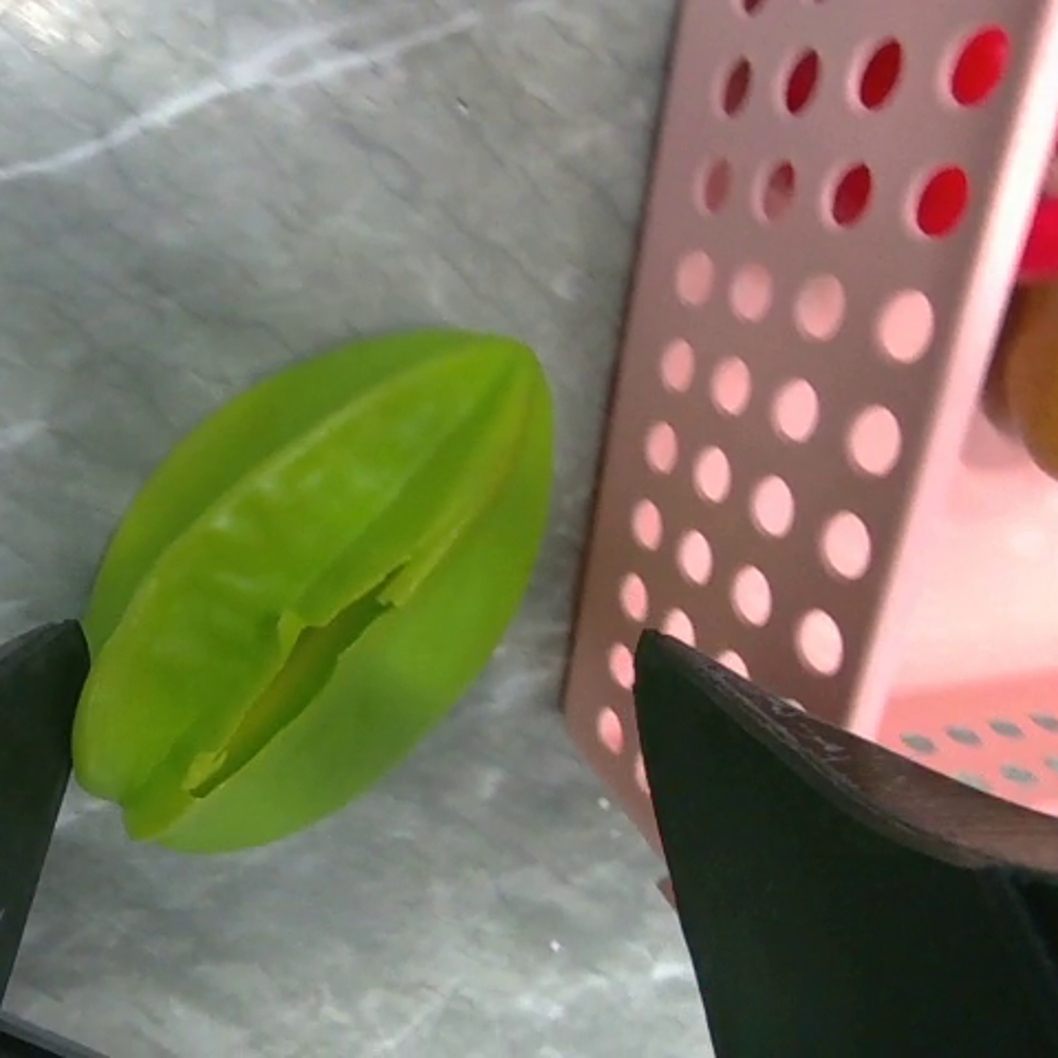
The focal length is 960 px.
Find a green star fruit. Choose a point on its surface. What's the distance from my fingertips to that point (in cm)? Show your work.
Where the fingertips would meet: at (357, 647), depth ≈ 14.9 cm
Green star fruit: at (325, 571), depth ≈ 13.5 cm
Ahead = object depth - fingertip depth = 13.5 - 14.9 = -1.4 cm
Right of the fingertips ≈ -0.4 cm
Down from the fingertips ≈ -1.2 cm
Total distance = √(ahead² + right² + down²) = √((-1.4)² + (-0.4)² + (-1.2)²) = 1.9 cm
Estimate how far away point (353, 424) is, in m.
0.134
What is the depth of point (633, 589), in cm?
17.9
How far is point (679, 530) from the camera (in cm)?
16.4
